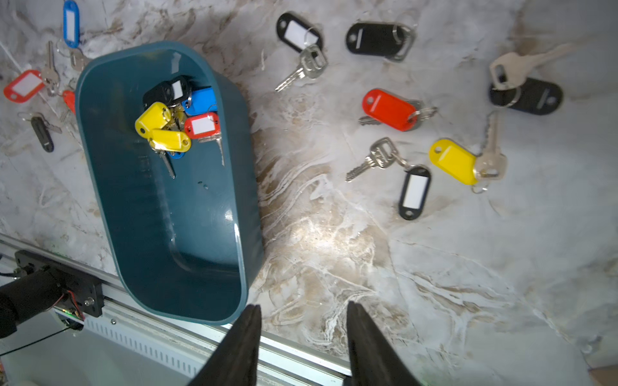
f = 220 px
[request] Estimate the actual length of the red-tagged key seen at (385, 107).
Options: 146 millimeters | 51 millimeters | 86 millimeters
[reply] 51 millimeters
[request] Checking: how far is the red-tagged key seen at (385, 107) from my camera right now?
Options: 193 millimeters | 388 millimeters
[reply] 193 millimeters
